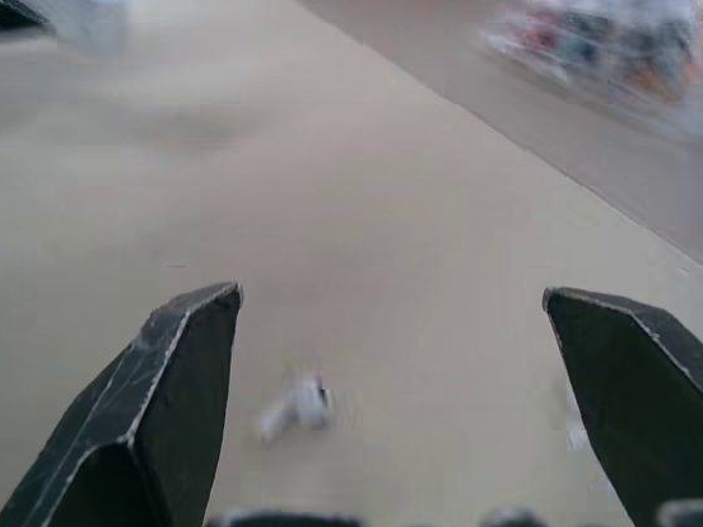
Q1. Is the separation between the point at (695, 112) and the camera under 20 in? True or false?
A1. True

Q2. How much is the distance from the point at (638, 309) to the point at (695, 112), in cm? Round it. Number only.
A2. 35

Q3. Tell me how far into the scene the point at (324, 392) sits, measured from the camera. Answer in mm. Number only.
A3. 190

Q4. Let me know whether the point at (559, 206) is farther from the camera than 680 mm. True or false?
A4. False

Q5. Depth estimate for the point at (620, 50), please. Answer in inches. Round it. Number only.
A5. 14

